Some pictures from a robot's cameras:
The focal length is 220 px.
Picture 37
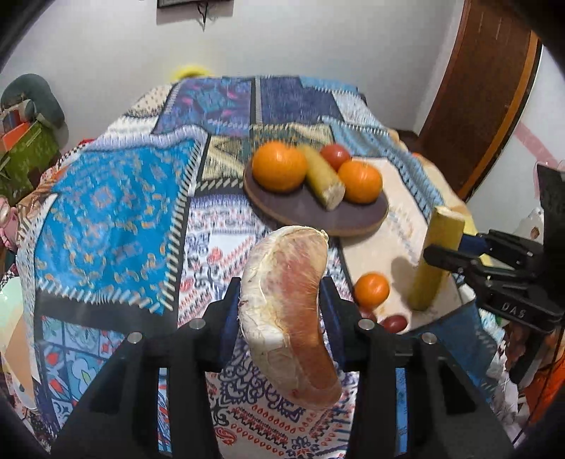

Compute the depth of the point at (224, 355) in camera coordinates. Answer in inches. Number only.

2.7

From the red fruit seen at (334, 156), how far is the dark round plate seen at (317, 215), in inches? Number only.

3.9

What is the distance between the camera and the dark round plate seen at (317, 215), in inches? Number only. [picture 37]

9.9

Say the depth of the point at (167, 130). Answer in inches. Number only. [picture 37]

12.8

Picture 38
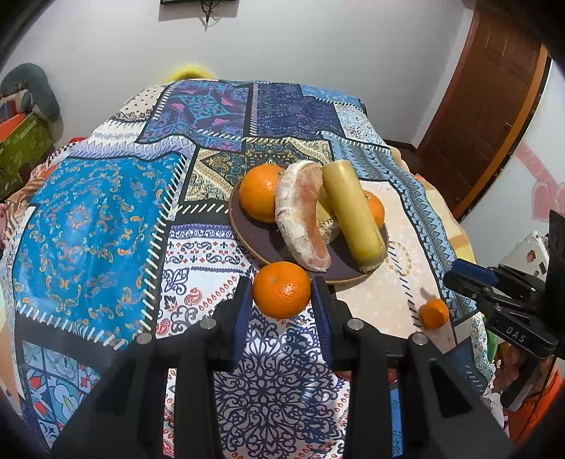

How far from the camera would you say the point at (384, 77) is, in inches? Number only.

48.4

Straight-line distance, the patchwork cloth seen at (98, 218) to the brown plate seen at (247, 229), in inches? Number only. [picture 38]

6.7

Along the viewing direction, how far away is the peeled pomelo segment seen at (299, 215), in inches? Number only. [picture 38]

7.3

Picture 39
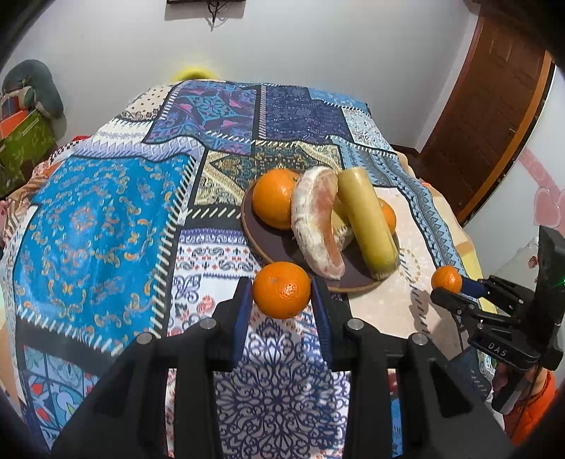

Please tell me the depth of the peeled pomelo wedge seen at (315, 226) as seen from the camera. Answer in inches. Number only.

7.1

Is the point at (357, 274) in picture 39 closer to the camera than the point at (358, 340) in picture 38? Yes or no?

no

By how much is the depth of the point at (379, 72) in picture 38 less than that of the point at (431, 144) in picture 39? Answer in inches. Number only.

20.0

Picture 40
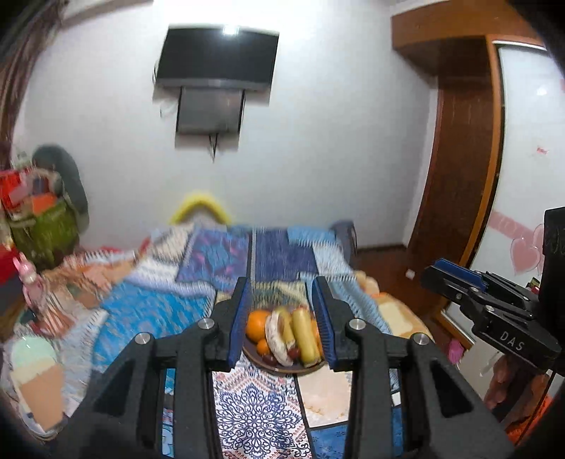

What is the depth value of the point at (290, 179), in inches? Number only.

60.1

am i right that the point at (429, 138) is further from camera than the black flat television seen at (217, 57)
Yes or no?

yes

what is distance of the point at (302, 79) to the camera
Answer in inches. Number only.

49.2

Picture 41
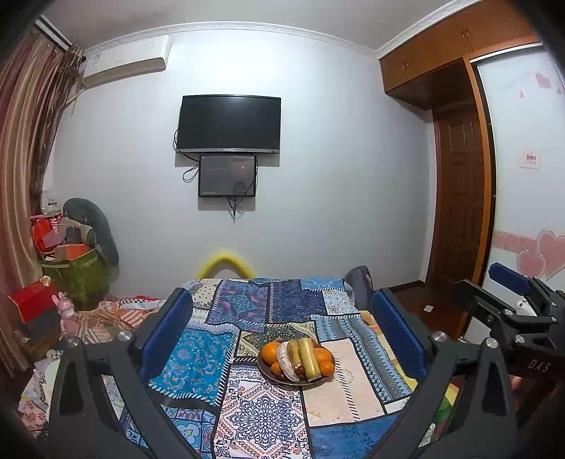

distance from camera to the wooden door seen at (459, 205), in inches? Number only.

63.3

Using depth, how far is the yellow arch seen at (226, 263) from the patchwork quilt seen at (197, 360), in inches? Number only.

45.1

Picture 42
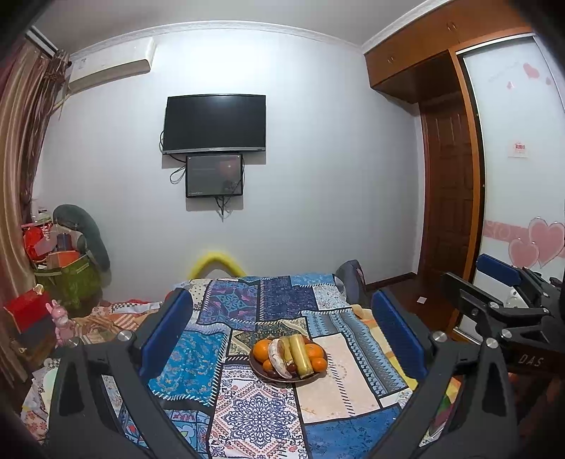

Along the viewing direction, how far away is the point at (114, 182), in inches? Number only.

48.4

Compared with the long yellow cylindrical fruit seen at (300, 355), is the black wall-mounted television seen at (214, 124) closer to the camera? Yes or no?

no

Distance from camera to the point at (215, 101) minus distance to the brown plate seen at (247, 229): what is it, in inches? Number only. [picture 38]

7.2

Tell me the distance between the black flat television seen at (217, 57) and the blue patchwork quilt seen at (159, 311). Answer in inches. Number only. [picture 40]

53.1

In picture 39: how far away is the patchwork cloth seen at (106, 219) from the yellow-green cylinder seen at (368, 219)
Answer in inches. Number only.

10.5

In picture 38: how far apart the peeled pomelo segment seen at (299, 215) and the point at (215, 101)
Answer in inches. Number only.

14.9

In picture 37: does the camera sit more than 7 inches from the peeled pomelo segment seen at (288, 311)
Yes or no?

no

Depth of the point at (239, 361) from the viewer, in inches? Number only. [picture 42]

18.3

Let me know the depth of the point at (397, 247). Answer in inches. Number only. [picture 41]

77.3

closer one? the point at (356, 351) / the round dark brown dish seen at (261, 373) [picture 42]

round dark brown dish seen at (261, 373)

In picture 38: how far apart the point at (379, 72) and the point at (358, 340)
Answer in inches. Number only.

69.7

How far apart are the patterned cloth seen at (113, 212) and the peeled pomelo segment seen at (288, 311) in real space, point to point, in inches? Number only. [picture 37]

9.1

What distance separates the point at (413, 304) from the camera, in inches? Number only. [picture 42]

66.4

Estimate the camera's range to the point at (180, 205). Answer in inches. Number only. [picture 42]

55.9

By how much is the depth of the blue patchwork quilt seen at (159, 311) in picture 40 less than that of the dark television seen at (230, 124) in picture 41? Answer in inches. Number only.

38.6

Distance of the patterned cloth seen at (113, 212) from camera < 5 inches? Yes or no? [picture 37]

no

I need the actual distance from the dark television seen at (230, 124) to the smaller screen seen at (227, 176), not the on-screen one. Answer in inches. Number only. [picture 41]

14.7

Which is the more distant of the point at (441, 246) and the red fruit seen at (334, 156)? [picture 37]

red fruit seen at (334, 156)

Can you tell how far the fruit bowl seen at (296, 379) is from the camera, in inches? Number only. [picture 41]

15.7

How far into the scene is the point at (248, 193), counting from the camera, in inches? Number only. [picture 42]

60.8

